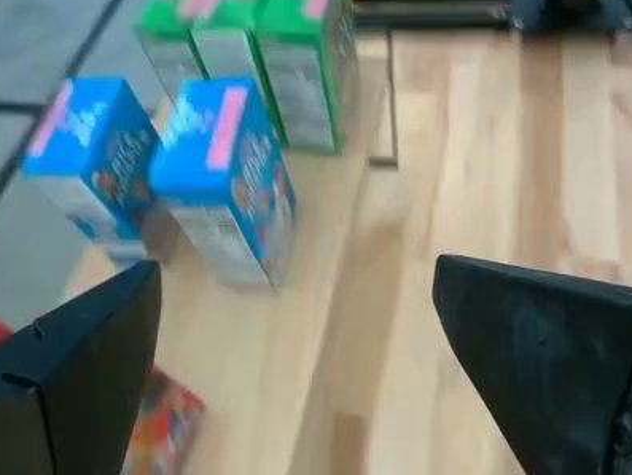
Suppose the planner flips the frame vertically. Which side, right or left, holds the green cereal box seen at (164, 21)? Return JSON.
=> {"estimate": "left"}
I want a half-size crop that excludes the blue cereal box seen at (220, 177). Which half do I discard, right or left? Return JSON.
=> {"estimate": "left"}
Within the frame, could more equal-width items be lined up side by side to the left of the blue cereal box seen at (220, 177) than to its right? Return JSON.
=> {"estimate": "no"}
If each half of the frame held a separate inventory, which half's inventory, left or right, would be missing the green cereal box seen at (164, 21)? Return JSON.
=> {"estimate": "right"}
